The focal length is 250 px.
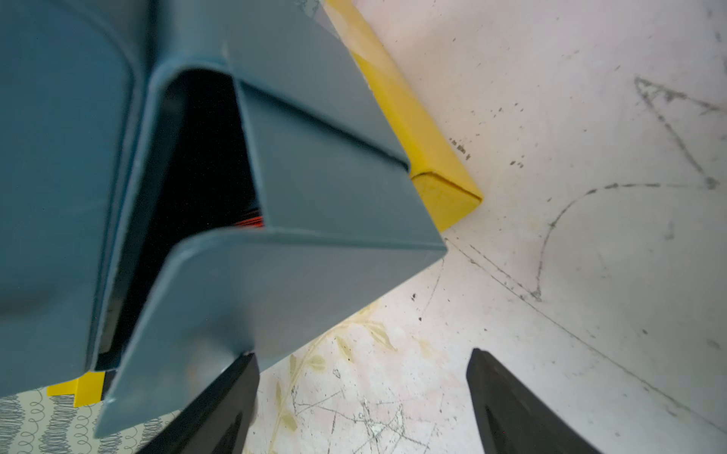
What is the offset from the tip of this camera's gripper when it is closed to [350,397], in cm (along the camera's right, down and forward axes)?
(-0.8, 8.4, 11.4)

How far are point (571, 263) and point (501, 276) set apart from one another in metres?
0.031

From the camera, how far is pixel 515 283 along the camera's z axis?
13.5 centimetres

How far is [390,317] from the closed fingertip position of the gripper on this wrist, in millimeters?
98

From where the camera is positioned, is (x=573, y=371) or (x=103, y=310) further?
(x=573, y=371)

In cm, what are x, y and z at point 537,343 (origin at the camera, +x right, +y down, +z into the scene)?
(8.9, 5.7, 12.7)

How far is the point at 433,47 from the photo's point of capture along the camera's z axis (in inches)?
7.24

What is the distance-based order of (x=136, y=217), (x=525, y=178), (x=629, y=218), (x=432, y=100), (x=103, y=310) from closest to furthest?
(x=136, y=217)
(x=103, y=310)
(x=629, y=218)
(x=525, y=178)
(x=432, y=100)

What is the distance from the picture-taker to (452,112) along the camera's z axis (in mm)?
169

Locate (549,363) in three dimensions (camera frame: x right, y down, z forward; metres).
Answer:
(0.091, 0.064, 0.123)

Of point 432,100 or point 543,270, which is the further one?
point 432,100

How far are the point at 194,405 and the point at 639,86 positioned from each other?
0.653 ft

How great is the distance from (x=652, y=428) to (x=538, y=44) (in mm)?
171

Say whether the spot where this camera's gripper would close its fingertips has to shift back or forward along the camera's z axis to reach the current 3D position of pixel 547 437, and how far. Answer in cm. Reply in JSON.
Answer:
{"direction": "back", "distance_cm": 3.7}

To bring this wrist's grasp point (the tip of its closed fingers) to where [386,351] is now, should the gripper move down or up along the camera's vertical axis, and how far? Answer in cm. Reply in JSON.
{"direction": "down", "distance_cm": 3.9}

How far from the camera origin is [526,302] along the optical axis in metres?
0.131

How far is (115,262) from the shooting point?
0.067 metres

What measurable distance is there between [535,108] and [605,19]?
42 mm

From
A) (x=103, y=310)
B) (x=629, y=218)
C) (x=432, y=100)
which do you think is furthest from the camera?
(x=432, y=100)

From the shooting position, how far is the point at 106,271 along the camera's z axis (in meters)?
0.069

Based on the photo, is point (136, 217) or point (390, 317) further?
point (390, 317)

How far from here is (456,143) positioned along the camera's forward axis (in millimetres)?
166

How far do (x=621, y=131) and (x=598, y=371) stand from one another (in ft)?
0.325

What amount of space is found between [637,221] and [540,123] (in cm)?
6.0

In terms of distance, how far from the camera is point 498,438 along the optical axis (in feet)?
0.262

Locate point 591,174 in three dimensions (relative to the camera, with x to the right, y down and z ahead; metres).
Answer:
(0.108, -0.021, 0.119)

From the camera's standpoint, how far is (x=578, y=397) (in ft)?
0.376
